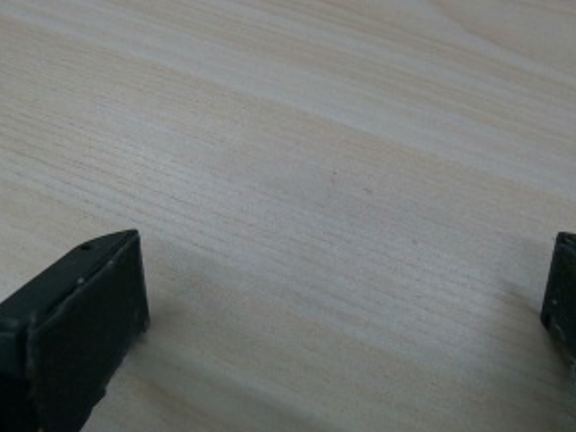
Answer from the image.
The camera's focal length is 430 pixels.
> distance from the surface at (187, 383) to the surface at (468, 18)?
It's about 5.7 in.
> What's the camera's distance to the surface at (313, 425)?
Somewhere near 3.5 in.
> What is the distance between the surface at (313, 425) and the surface at (266, 109), measured point to point?
About 3.4 in, straight-line.
> What's the range from the camera to the surface at (379, 371)?
3.7 in, roughly.
> distance from camera to the surface at (367, 365)?
The depth is 3.8 in.
> Determine whether the surface at (187, 383) or the surface at (468, 18) is closer to the camera.
The surface at (187, 383) is in front.
